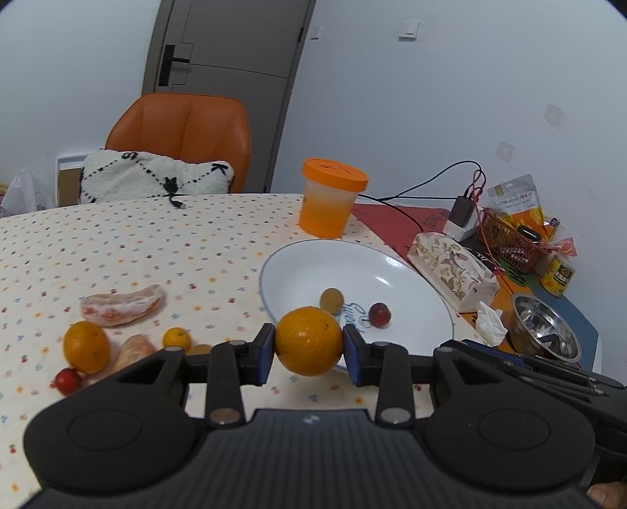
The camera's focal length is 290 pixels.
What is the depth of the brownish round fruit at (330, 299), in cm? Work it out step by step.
True size ≈ 2.5 cm
Endpoints: (321, 294), (342, 306)
Size in pixels = √((342 − 321)² + (306 − 294)²) = 24 px
Distance from the camera = focal length × true size ÷ size in pixels = 290 × 2.5 ÷ 24 = 30.2 cm
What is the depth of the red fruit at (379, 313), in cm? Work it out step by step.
True size ≈ 2.6 cm
Endpoints: (375, 327), (383, 303)
Size in pixels = √((383 − 375)² + (327 − 303)²) = 25 px
Distance from the camera = focal length × true size ÷ size in pixels = 290 × 2.6 ÷ 25 = 30.2 cm
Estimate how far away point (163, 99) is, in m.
0.744
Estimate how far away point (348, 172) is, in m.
0.424
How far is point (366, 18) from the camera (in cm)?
98.3
